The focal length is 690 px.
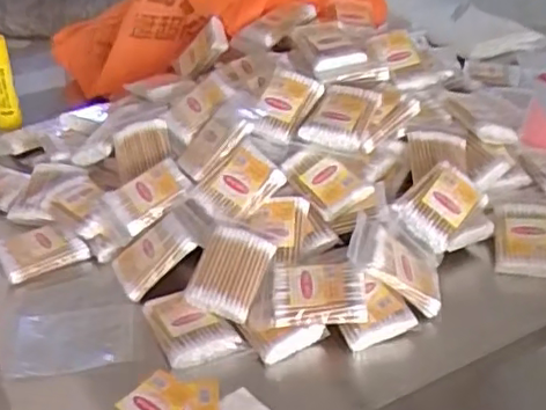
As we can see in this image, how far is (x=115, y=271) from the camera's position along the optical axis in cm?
62.2

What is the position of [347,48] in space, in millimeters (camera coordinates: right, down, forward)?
(76, -159, 706)

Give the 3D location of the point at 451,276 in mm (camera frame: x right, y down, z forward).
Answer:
(164, 65, 636)

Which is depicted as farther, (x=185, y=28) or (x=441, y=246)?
(x=185, y=28)

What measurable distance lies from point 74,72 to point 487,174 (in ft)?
1.942

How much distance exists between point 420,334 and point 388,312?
3.3 centimetres

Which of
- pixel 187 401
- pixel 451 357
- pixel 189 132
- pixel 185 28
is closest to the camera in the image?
pixel 187 401

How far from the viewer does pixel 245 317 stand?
0.549m

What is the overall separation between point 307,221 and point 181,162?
13.7cm

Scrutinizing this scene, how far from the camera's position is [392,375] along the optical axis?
1.774 ft

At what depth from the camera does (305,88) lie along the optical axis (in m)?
0.658

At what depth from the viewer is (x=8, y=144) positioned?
2.594ft

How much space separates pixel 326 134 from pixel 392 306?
6.72 inches

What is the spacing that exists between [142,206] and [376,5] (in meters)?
0.418

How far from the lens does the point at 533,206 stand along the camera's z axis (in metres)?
0.650

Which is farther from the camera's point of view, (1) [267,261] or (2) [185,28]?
(2) [185,28]

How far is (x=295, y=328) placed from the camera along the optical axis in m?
0.533

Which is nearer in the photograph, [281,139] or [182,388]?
[182,388]

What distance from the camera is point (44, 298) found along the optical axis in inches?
24.05

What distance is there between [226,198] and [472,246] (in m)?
0.235

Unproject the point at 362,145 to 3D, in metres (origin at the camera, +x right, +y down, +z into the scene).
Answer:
(0.083, -0.055, 0.644)

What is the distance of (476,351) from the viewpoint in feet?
1.763

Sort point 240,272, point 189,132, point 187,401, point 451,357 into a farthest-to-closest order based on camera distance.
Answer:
1. point 189,132
2. point 240,272
3. point 451,357
4. point 187,401
